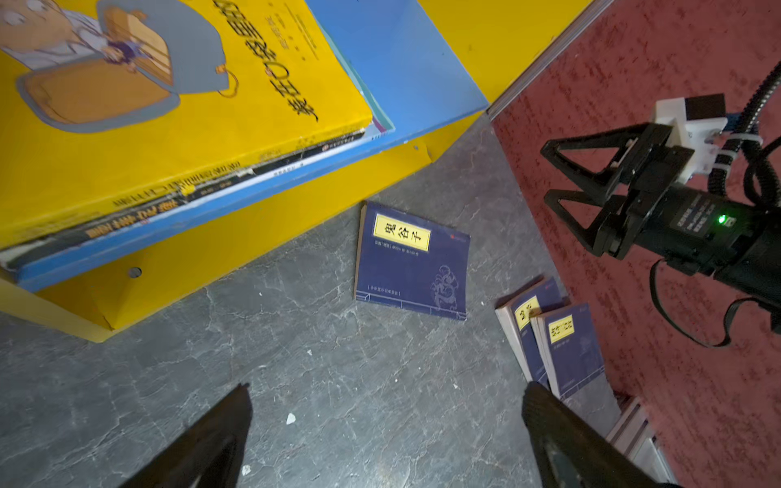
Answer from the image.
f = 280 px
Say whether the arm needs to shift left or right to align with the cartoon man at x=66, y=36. left
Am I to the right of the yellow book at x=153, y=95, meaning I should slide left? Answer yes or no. yes
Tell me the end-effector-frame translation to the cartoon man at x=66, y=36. left: 149 millimetres, up: 111 millimetres and forward: 96 millimetres
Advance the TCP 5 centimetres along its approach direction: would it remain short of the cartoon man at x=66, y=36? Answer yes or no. yes
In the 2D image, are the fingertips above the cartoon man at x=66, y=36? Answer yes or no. no
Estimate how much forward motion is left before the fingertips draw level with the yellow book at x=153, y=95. 97 millimetres
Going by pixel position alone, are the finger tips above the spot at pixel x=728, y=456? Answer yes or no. yes
